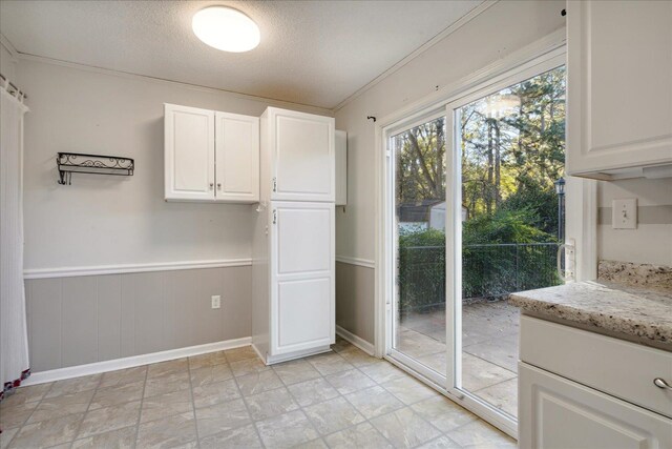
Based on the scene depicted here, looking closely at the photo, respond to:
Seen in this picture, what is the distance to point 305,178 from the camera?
8.71 ft

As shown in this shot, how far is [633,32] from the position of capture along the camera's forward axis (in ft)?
3.32

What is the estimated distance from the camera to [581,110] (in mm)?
1147

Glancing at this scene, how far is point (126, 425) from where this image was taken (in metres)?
1.80

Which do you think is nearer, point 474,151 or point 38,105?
point 474,151

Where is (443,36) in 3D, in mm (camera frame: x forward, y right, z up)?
(2051, 710, 1240)

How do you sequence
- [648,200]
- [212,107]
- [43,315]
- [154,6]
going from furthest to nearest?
[212,107]
[43,315]
[154,6]
[648,200]

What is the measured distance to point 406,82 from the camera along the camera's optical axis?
240 cm

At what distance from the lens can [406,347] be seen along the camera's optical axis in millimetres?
2621

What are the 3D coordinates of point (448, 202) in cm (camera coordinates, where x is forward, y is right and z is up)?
(207, 75, 15)

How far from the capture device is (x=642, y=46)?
99 centimetres

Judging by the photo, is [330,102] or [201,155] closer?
[201,155]

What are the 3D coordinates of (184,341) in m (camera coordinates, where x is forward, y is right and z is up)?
(2.77, -1.35, -1.04)

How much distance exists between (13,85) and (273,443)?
9.62 ft

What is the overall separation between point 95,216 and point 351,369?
240 centimetres

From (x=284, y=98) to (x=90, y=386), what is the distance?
9.45ft

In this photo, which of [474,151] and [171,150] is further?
[171,150]

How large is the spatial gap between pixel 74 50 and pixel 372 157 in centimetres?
238

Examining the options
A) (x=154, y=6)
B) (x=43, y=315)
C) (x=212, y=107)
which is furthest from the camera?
(x=212, y=107)

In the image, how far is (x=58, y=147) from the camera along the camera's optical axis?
2.39m

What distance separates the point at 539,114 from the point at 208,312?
9.57 feet

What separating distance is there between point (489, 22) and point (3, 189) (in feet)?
10.4

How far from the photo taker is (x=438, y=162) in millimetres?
2268
